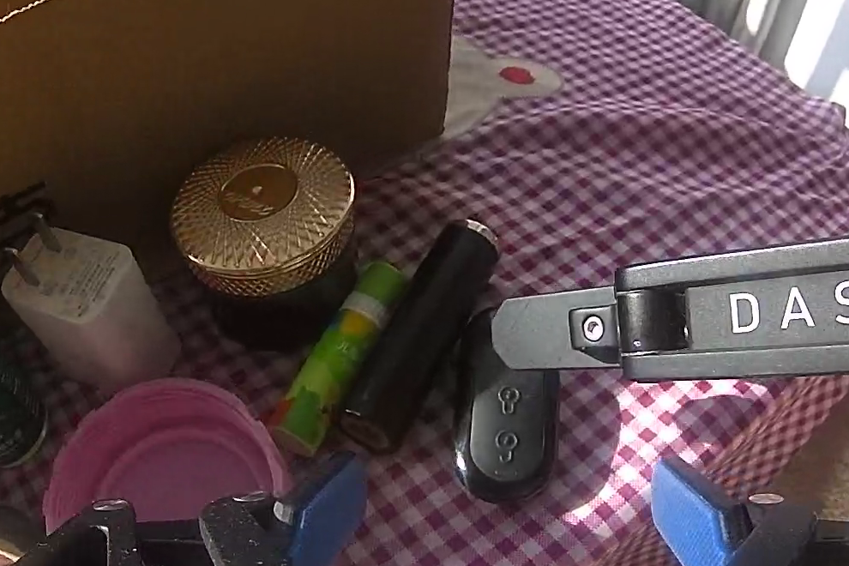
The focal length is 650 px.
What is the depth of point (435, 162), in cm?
24.1
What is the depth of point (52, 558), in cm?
7.1
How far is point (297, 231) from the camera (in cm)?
16.2
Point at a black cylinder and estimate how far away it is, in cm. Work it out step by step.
Pixel: (394, 382)
Edge pixels: (390, 318), (450, 351)
Span in pixels = sqrt((450 - 390)^2 + (351 - 318)^2) = 68 px
Real span ≈ 1.9 cm
Depth = focal length * real span / span in pixels = 650 * 1.9 / 68 = 18.2 cm
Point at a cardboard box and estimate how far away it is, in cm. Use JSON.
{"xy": [156, 3], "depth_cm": 13.6}
